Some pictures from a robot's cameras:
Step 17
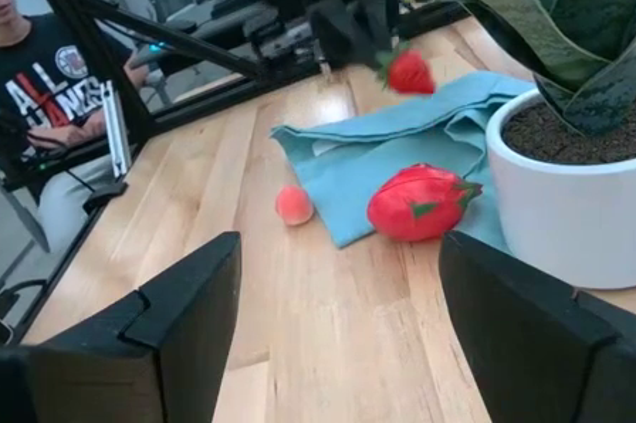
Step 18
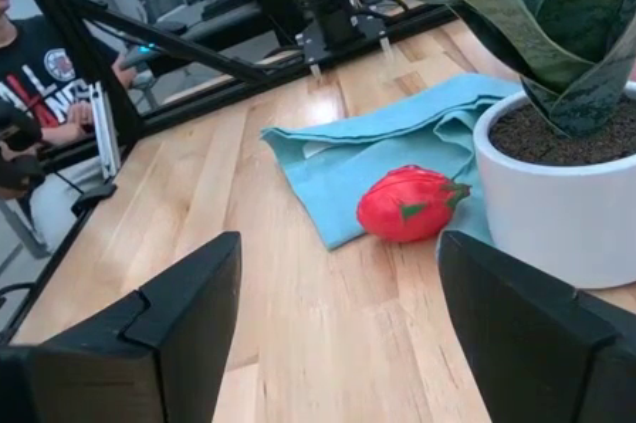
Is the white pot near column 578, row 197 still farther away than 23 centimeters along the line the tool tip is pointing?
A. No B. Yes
A.
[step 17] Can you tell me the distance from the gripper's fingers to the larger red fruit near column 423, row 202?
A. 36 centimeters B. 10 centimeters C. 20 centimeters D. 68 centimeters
C.
